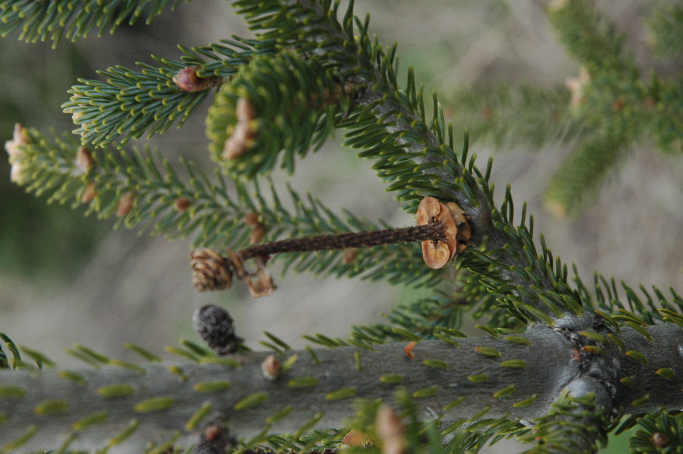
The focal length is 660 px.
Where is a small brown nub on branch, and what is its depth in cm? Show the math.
Location: (241, 130)
Opposite edges: (234, 158), (249, 101)
Size in pixels = √((249 − 234)² + (158 − 101)²) = 59 px
True size ≈ 1.2 cm
Distance = focal length × true size / size in pixels = 660 × 1.2 / 59 = 13.4 cm
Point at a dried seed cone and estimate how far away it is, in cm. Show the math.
Location: (440, 246)
Opposite edges: (432, 197), (442, 267)
Size in pixels = √((442 − 432)² + (267 − 197)²) = 71 px
True size ≈ 1.9 cm
Distance = focal length × true size / size in pixels = 660 × 1.9 / 71 = 17.7 cm
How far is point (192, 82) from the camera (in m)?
0.178
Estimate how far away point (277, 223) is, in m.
0.239
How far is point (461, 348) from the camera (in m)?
0.155
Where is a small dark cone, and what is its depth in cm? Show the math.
Location: (216, 329)
Opposite edges: (199, 308), (234, 352)
Size in pixels = √((234 − 199)² + (352 − 308)²) = 56 px
True size ≈ 1.2 cm
Distance = focal length × true size / size in pixels = 660 × 1.2 / 56 = 14.1 cm
